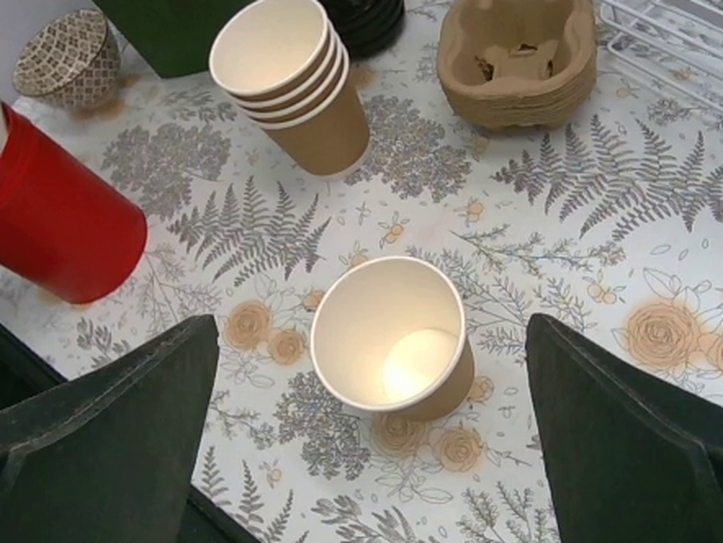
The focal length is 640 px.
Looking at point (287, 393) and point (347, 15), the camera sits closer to point (287, 393).
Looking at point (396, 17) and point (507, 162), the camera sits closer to point (507, 162).
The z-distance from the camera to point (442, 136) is 506 millimetres.
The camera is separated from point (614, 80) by 472 millimetres.
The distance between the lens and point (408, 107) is 532 millimetres.
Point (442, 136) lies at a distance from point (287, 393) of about 230 millimetres.
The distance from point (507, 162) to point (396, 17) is 176 millimetres.
